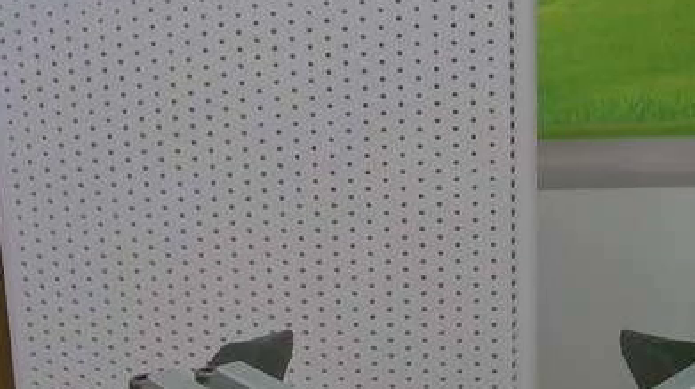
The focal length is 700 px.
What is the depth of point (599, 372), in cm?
121.7
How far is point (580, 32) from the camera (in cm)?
113.8
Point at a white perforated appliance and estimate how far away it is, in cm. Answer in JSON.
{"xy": [260, 89], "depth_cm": 66.5}
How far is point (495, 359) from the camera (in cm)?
68.5
